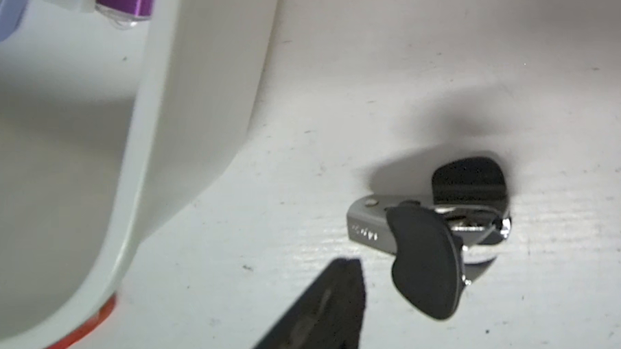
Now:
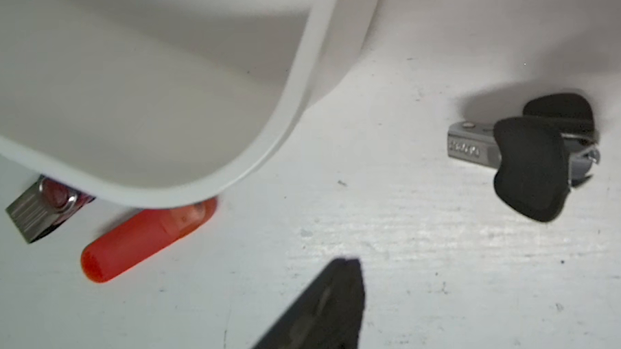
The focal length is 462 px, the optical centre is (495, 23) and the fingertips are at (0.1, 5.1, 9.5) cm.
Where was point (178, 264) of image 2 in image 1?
out of view
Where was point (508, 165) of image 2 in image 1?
[403, 259]
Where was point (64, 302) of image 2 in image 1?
out of view
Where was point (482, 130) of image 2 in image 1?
[381, 212]
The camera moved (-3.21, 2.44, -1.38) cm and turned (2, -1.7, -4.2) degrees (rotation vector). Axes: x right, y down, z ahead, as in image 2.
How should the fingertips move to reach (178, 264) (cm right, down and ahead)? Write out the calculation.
In image 1: out of view, so can't triangulate
Estimated depth: about 19.5 cm
Right of the camera: about -13.4 cm
Down from the camera: about 9.5 cm
From the fingertips = (right, down, depth) - fingertips = (-13.4, 9.5, 19.5) - (0.1, 5.1, 9.5) = (-13.5, 4.4, 10.0) cm
Is that point where the fingertips would close? no
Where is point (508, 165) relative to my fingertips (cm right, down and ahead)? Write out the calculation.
In image 1: (403, 259)
Lens distortion: small
Without the rotation = (403, 259) rotated by (-2, 1.7, 4.2) degrees = (398, 271)
Parallax in x = 398 - 508 = -110 px
Pixels from centre = 398 - 495 = -97 px
Depth = (focal length * move right - pixels from centre * move ahead) / parallax = (462 * (-3.21) - (-97) * (-1.38)) / (-110) = (-1483.02 - 133.86) / (-110) = -1616.88 / (-110) = 14.7 cm
Right of the camera: about 0.4 cm
Down from the camera: about 4.2 cm
From the fingertips = (right, down, depth) - fingertips = (0.4, 4.2, 14.7) - (0.1, 5.1, 9.5) = (0.3, -0.9, 5.2) cm
Is that point where the fingertips would close? no
